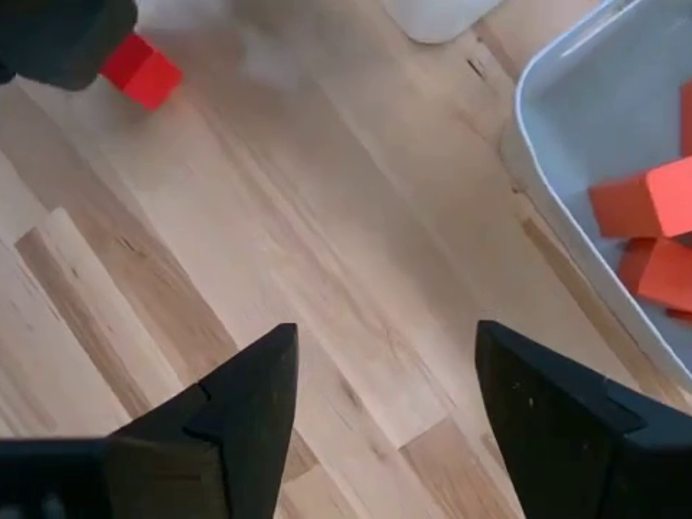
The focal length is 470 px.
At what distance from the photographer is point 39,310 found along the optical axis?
30.6 centimetres

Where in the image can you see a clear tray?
[555, 172]

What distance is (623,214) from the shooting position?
8.93 inches

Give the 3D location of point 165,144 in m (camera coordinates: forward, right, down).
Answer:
(0.291, -0.113, -0.072)

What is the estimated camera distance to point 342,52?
0.906ft

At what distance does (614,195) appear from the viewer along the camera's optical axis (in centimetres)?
22.8

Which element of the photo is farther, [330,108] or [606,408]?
[330,108]

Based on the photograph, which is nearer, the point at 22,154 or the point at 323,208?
the point at 323,208

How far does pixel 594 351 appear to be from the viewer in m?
0.265

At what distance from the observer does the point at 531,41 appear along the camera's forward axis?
0.858 ft

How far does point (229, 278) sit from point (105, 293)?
8.4 cm

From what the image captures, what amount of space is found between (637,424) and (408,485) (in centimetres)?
24.8

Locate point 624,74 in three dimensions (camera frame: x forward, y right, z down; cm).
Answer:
(25.3, 15.2, -10.1)

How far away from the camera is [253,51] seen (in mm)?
283

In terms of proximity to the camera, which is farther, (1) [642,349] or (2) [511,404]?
(1) [642,349]

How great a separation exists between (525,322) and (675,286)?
0.075m

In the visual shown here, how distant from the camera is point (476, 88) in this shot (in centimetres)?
26.8

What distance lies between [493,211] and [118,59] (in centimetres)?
22.5
